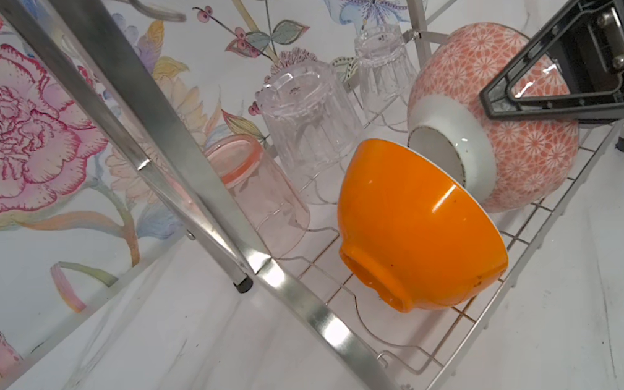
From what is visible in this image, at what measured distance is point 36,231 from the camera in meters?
0.47

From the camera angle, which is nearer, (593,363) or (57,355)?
(593,363)

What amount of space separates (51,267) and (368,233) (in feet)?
1.33

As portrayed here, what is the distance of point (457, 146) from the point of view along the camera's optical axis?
0.23 meters

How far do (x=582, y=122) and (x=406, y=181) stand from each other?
0.11 metres

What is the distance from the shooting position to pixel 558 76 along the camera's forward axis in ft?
0.68

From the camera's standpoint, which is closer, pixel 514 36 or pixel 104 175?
pixel 514 36

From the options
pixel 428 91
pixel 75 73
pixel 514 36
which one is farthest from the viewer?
pixel 75 73

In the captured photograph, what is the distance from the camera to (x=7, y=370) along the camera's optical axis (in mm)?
495

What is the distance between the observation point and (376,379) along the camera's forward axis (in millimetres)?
179

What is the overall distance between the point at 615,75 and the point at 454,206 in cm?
10.0

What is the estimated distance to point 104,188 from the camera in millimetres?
501

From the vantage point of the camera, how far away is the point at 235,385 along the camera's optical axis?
34.7 cm

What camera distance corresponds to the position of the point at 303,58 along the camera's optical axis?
60.4 cm

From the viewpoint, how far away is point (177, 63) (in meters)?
0.51

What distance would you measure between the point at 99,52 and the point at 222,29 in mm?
416

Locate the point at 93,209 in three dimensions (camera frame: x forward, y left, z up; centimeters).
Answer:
(50.0, 23.2, -1.6)

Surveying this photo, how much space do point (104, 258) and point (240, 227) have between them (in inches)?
15.34

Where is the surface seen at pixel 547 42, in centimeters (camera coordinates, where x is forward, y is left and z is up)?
(20.1, -12.2, 7.3)

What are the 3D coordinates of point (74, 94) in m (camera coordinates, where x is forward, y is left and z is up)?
(0.289, 0.143, 0.057)

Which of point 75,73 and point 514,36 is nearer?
point 514,36

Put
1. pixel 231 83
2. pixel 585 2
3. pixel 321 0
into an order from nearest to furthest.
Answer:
pixel 585 2 < pixel 231 83 < pixel 321 0

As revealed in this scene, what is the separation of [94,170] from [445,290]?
0.41 meters
